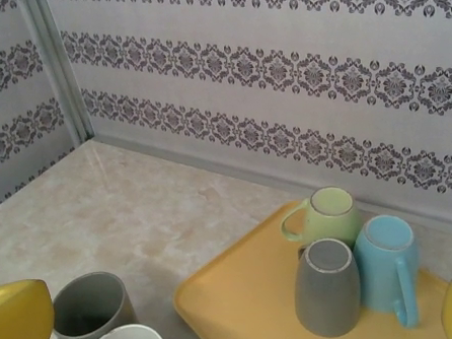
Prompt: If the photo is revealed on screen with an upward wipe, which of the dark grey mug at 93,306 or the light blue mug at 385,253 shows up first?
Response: the dark grey mug

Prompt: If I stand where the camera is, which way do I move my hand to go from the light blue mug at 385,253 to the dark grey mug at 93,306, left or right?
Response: left

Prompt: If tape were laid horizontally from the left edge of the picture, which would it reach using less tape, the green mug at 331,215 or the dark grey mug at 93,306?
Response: the dark grey mug

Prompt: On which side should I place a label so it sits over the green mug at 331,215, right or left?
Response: right

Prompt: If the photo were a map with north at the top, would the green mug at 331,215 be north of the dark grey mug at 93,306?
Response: yes

